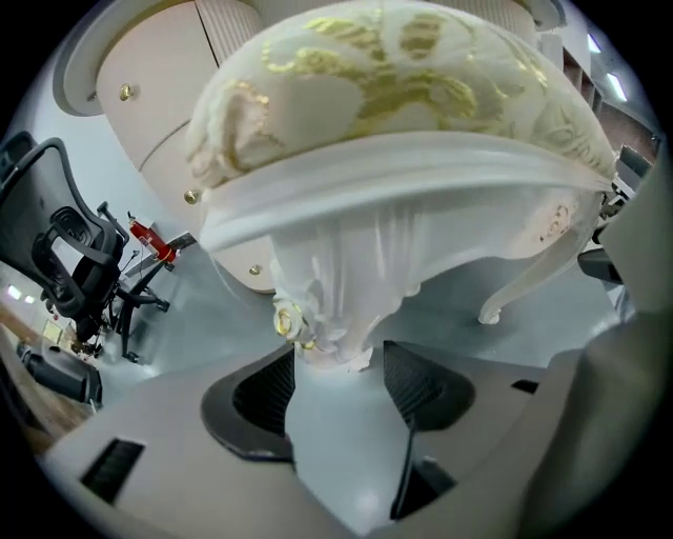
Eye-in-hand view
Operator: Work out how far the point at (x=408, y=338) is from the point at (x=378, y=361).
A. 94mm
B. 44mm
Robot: A
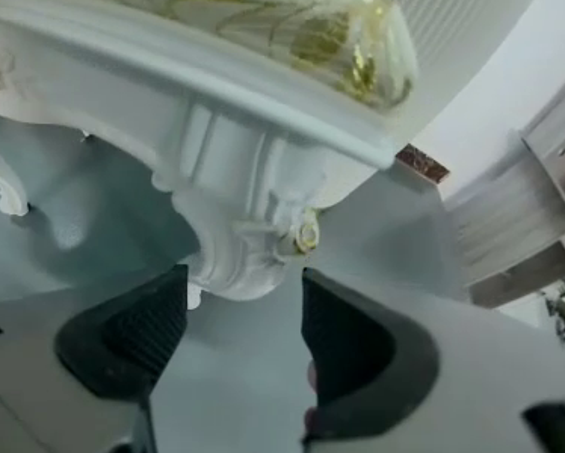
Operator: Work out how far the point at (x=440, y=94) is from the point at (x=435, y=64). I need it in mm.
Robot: 26mm
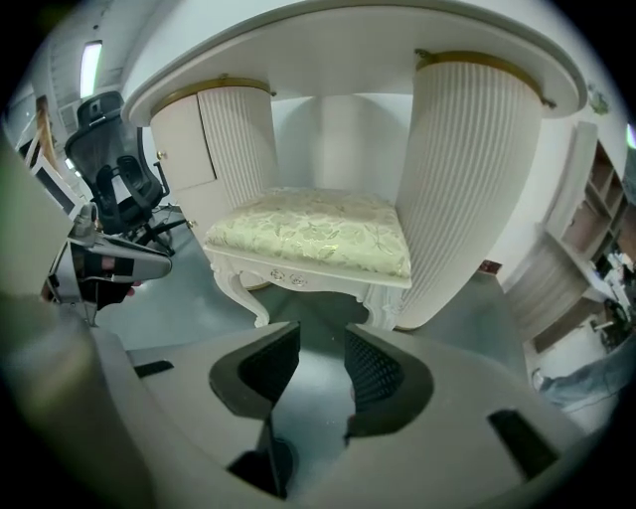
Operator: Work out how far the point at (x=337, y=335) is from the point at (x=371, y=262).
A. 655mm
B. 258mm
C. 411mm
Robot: C
